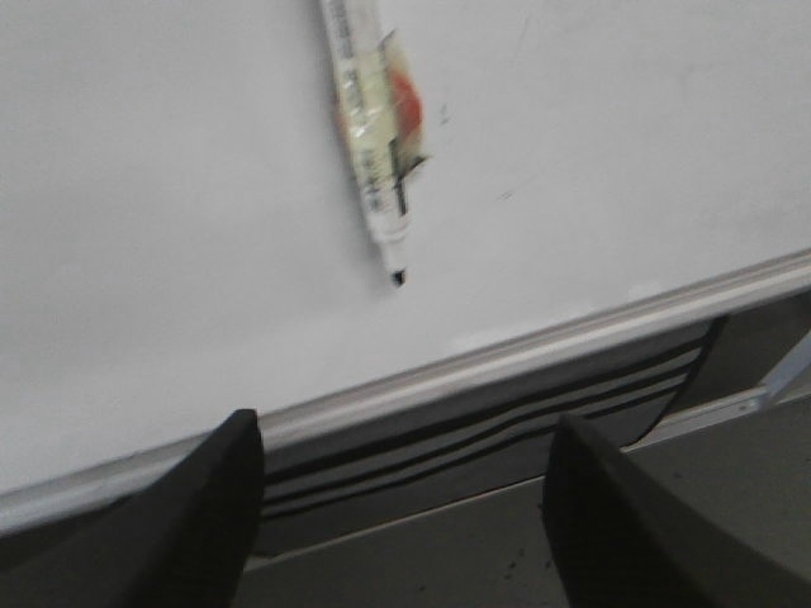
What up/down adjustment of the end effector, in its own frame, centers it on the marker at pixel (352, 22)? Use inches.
It's 3.1 in up.
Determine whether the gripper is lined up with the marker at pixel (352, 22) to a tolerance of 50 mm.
no
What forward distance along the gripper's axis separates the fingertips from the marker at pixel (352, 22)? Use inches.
About 4.8 in, forward only.
